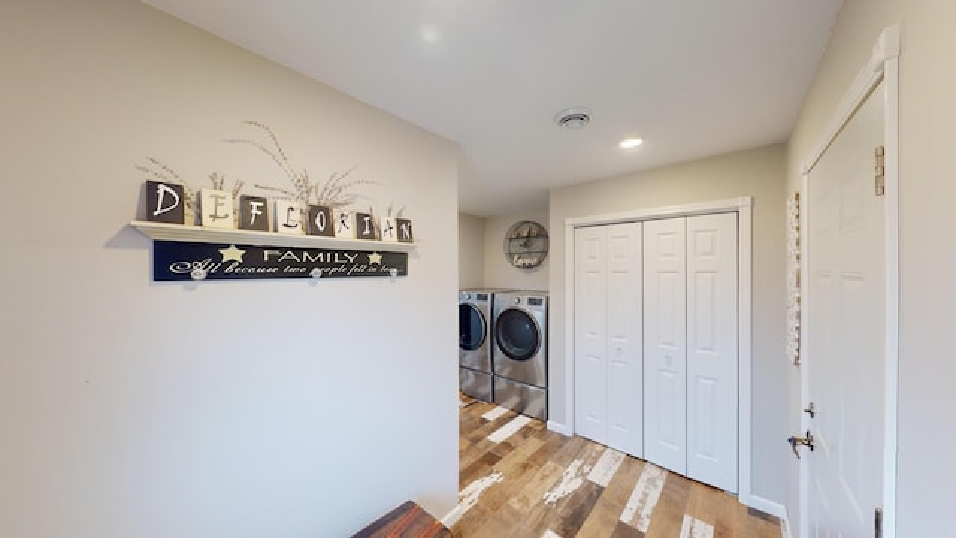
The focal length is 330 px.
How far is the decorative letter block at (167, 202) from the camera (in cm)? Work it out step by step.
Endpoints: (164, 182), (164, 222)
True size ≈ 12.0 cm
Size in pixels = 222 - 182 = 40 px
Depth = focal length · true size / size in pixels = 330 · 12.0 / 40 = 99.0 cm
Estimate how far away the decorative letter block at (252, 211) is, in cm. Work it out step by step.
Endpoints: (254, 196), (254, 230)
True size ≈ 11.9 cm
Size in pixels = 230 - 196 = 34 px
Depth = focal length · true size / size in pixels = 330 · 11.9 / 34 = 115.5 cm
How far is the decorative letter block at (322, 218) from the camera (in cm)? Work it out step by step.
Endpoints: (320, 205), (320, 236)
True size ≈ 12.4 cm
Size in pixels = 236 - 205 = 31 px
Depth = focal length · true size / size in pixels = 330 · 12.4 / 31 = 132.0 cm
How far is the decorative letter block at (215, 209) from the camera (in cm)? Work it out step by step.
Endpoints: (218, 190), (218, 228)
True size ≈ 12.4 cm
Size in pixels = 228 - 190 = 38 px
Depth = focal length · true size / size in pixels = 330 · 12.4 / 38 = 107.7 cm
